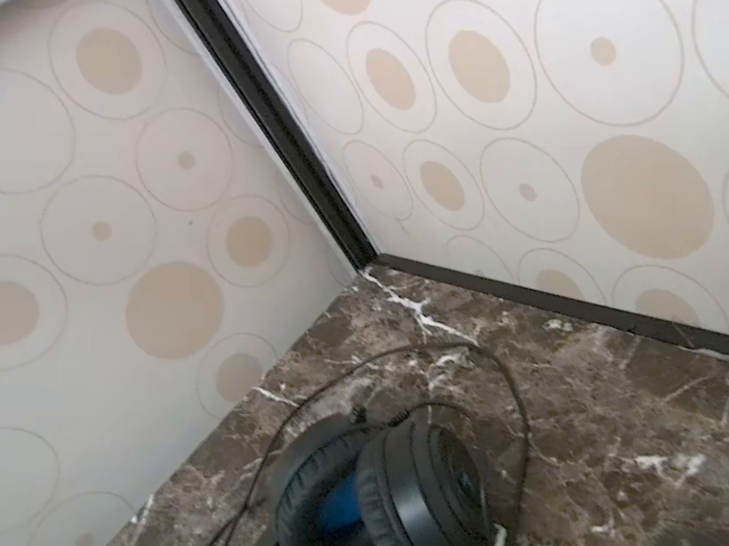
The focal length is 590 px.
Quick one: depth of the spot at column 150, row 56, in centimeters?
65.9 centimeters.

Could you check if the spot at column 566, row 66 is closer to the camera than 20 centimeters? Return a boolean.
False

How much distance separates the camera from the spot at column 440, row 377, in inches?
21.2 inches.

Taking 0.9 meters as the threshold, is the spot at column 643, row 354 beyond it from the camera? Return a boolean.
False

